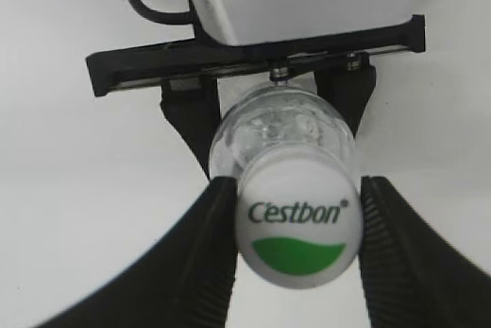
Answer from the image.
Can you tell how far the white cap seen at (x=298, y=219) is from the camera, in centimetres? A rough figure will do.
10 centimetres
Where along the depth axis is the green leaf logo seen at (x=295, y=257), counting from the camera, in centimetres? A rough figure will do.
10 centimetres
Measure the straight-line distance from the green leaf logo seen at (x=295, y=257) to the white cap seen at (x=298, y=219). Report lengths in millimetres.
9 millimetres
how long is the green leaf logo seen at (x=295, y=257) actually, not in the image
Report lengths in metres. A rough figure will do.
0.02 metres
